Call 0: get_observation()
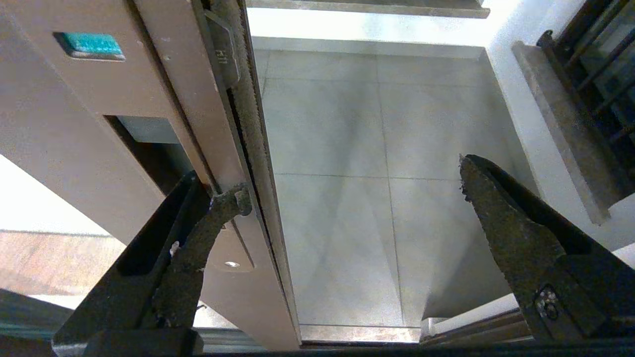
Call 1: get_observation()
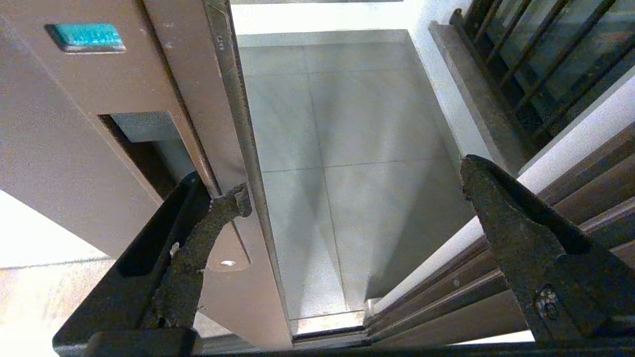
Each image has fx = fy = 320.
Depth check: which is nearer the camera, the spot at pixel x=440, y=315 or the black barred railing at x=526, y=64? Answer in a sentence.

Between the spot at pixel x=440, y=315 and the black barred railing at x=526, y=64, the lens is nearest to the spot at pixel x=440, y=315.

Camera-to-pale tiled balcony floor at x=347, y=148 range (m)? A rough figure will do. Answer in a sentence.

The range from the camera to the pale tiled balcony floor at x=347, y=148 is 1.4 metres.

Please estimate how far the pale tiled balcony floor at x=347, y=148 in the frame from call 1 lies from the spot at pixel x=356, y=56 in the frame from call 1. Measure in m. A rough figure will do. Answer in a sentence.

The Euclidean distance from the pale tiled balcony floor at x=347, y=148 in the frame from call 1 to the spot at pixel x=356, y=56 in the frame from call 1 measures 0.5 metres.

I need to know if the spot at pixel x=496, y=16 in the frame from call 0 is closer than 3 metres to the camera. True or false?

True

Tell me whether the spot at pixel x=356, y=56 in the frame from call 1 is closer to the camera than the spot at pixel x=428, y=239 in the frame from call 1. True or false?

False

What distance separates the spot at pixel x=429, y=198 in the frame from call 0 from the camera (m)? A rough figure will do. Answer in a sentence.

Measured from the camera, the spot at pixel x=429, y=198 in the frame from call 0 is 1.3 metres away.

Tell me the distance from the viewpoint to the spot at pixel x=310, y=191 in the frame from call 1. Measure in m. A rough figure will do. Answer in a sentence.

The spot at pixel x=310, y=191 in the frame from call 1 has a depth from the camera of 1.3 metres.

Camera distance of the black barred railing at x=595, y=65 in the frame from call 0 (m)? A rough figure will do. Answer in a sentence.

From the lens, the black barred railing at x=595, y=65 in the frame from call 0 is about 1.1 metres away.

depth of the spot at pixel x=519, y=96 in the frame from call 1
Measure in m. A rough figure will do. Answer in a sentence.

The distance from the camera to the spot at pixel x=519, y=96 in the frame from call 1 is 1.1 metres.

